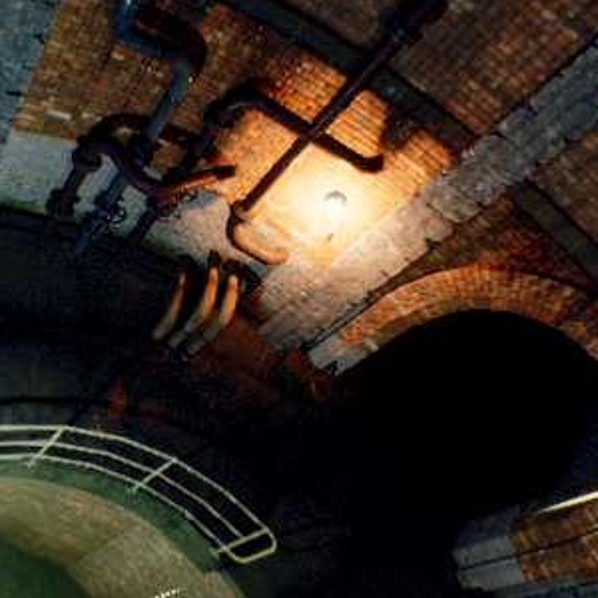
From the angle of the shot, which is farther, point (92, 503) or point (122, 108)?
point (92, 503)

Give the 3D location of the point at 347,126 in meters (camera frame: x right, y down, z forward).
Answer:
(0.51, -2.09, 8.09)

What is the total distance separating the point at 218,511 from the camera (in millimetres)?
8880

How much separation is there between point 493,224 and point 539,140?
1241 millimetres

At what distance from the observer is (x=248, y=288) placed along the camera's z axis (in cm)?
1022

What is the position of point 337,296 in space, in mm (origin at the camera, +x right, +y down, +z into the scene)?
(473, -34, 9672)

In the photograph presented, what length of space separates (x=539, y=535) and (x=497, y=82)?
624 centimetres

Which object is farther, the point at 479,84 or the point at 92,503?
the point at 92,503

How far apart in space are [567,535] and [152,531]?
5852mm

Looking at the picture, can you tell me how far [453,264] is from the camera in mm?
9052

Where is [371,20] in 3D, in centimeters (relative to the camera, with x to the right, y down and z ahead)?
(69, -295, 715)

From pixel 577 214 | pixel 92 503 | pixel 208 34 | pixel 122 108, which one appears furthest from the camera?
pixel 92 503

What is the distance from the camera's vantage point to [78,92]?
7.22 meters

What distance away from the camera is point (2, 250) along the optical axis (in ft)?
27.9

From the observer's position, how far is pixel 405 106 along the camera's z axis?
7.74 m

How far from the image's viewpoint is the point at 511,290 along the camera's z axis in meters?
8.80

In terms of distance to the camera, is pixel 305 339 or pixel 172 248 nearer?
pixel 172 248

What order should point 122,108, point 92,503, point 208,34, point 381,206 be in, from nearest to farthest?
point 208,34 < point 122,108 < point 381,206 < point 92,503

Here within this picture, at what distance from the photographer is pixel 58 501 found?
959cm

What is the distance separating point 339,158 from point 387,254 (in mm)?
1679

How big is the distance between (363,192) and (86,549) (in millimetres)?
7781

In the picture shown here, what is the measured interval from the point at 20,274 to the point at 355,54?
17.3 feet

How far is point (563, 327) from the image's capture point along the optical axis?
889 centimetres
